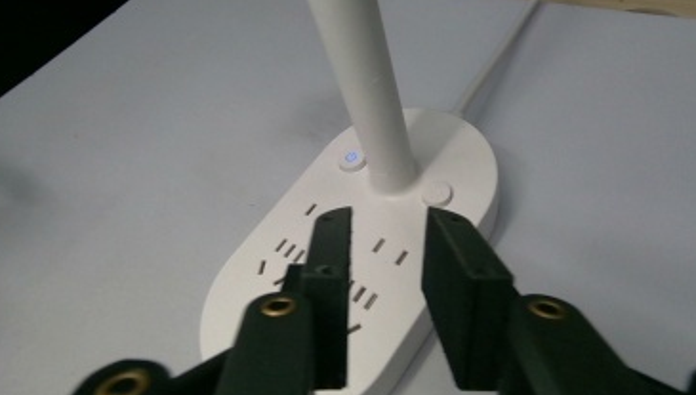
| more distant: the slim post @ column 363, row 75 or point column 252, row 77 | point column 252, row 77 |
| distant one of point column 288, row 130, point column 674, row 115 | point column 288, row 130 |
| point column 81, row 197 depth (cm) | 32.8 |
